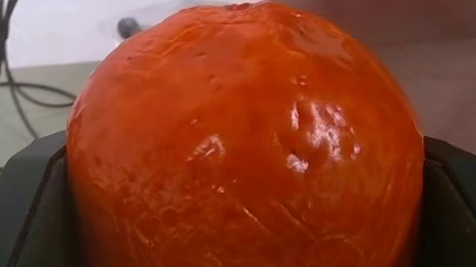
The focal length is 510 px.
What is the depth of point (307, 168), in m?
0.066
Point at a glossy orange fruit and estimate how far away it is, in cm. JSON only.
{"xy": [245, 148], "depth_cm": 6.7}
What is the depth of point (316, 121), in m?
0.068
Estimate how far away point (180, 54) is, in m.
0.077
